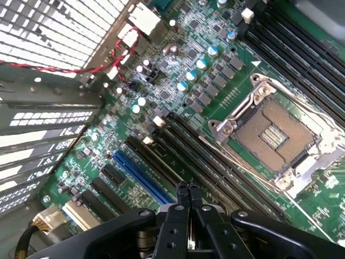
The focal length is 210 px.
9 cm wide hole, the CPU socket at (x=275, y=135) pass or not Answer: yes
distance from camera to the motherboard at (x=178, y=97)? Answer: 20.4 cm
